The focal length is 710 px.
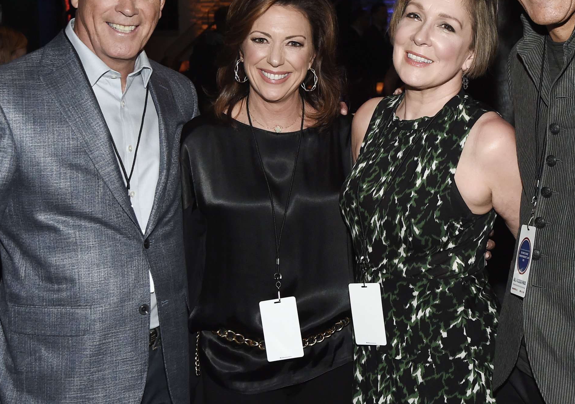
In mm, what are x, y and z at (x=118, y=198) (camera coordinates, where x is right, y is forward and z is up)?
(-423, 1821, 10)

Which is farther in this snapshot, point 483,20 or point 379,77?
point 379,77

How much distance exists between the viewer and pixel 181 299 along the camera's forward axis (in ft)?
6.65

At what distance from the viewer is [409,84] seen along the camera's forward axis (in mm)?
2037

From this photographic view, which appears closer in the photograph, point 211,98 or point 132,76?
point 132,76

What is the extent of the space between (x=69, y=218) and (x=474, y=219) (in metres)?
1.06

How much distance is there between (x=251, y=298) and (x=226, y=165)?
408mm

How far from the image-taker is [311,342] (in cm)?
211

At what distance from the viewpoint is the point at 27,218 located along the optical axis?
5.84 feet

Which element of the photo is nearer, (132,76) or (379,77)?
(132,76)

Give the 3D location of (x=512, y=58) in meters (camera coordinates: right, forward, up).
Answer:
(0.63, 1.92, 0.40)

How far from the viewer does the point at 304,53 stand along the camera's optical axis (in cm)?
222

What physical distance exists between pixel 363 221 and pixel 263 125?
47cm

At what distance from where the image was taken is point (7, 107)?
5.64 feet

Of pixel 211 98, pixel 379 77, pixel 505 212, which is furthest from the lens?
pixel 379 77

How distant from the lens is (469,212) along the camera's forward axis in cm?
190

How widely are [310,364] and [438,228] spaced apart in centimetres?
56

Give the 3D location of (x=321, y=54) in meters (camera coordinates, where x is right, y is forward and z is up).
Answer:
(0.11, 2.33, 0.49)

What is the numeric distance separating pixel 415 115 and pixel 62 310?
3.66 feet

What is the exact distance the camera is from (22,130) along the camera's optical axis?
5.69 ft

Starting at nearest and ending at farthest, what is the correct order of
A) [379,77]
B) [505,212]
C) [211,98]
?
1. [505,212]
2. [211,98]
3. [379,77]

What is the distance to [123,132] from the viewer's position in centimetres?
197

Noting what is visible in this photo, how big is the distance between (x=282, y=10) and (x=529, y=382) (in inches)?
51.1
